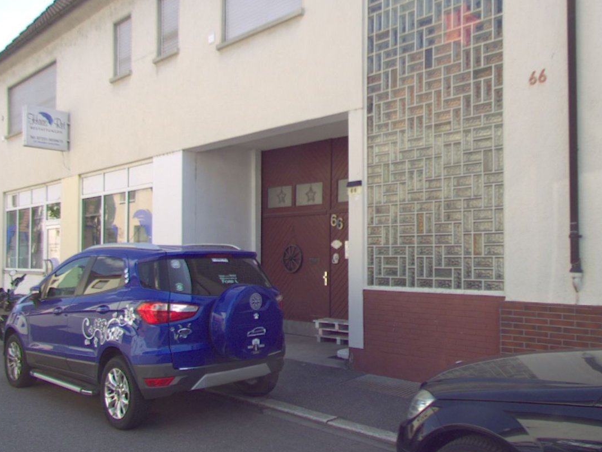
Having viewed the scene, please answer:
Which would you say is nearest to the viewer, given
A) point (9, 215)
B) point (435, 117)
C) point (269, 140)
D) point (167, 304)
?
point (167, 304)

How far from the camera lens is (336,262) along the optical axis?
9.73m

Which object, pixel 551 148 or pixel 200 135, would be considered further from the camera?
pixel 200 135

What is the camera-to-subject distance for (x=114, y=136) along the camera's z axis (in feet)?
39.2

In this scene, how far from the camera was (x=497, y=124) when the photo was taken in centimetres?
603

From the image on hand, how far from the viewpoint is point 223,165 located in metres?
10.8

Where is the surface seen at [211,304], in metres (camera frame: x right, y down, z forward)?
(-0.77, 0.66, 4.86)

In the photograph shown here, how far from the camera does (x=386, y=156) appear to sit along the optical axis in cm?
734

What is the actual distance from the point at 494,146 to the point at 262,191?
6130 mm

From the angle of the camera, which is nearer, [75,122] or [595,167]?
[595,167]

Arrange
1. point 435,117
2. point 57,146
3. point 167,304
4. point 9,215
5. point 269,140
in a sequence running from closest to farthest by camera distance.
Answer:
point 167,304
point 435,117
point 269,140
point 57,146
point 9,215

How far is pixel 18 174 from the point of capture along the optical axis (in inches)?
630

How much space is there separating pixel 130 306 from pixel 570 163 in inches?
167

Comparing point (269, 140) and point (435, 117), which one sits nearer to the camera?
point (435, 117)

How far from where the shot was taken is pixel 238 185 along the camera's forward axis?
11.0 meters

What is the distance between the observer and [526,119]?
18.2ft

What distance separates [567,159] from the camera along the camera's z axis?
17.2ft

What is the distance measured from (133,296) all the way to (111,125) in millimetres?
8049

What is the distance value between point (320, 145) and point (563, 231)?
5.64 meters

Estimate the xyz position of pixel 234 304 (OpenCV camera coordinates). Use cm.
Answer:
(-57, 66, 483)

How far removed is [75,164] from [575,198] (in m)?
11.3

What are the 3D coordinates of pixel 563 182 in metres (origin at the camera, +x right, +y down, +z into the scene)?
(2.54, -0.40, 5.25)

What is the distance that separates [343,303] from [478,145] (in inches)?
163
